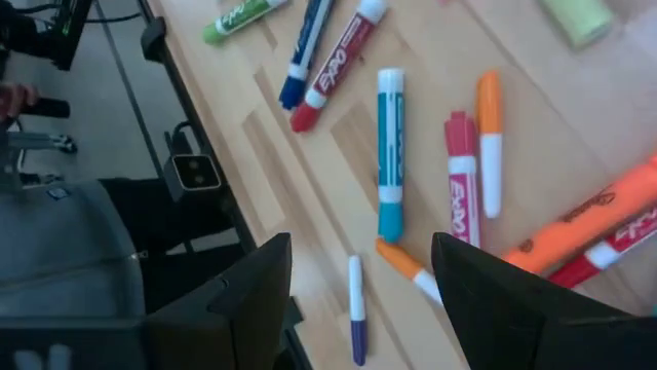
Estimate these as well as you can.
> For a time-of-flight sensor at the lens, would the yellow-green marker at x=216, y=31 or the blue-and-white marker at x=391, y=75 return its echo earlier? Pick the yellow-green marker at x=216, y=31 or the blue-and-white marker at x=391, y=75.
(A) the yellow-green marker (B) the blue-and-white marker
B
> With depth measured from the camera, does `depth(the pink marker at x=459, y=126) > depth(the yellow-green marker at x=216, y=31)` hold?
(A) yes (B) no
B
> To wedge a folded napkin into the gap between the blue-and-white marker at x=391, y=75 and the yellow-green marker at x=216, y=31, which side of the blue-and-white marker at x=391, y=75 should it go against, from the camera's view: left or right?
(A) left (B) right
A
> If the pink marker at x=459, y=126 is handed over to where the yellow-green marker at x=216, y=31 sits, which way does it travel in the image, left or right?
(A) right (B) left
B
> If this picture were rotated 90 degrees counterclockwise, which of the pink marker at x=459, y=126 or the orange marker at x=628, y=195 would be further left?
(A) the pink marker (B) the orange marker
A
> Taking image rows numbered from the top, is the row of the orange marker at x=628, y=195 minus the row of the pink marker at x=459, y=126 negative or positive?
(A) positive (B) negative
A
